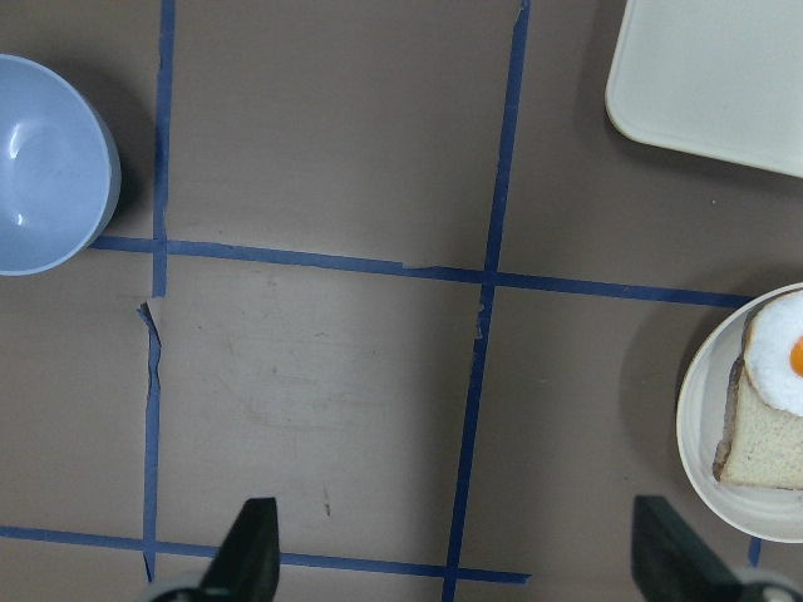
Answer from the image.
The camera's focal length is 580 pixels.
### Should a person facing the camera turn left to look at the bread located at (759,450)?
yes

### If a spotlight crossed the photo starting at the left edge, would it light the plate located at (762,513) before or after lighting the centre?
after

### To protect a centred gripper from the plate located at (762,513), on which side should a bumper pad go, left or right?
right

